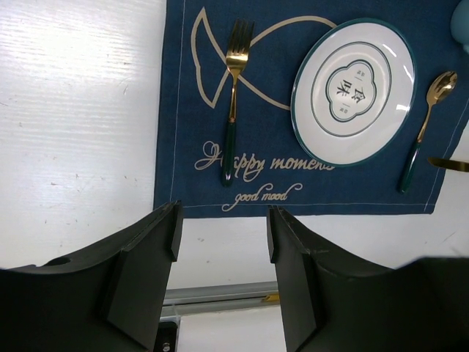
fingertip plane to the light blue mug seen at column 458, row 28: 12.0 in
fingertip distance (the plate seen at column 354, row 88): 11.8 in
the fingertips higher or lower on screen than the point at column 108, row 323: higher
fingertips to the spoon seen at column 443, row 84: 16.2 in
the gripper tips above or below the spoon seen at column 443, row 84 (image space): below
